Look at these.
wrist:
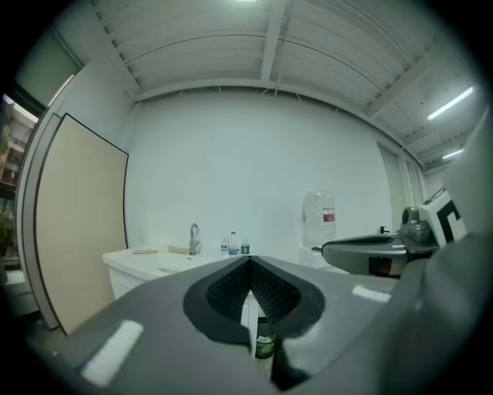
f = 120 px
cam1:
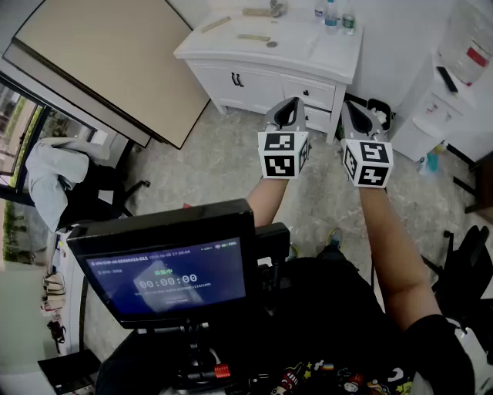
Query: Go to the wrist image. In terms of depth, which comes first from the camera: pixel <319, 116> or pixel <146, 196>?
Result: pixel <146, 196>
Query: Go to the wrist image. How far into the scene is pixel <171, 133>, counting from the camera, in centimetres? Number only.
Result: 110.3
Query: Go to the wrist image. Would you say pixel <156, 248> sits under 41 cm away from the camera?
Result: no
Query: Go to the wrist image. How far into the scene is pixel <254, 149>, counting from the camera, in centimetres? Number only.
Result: 111.8
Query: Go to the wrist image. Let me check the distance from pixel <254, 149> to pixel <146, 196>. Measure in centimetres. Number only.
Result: 121.4
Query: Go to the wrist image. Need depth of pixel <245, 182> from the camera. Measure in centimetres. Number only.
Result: 105.5
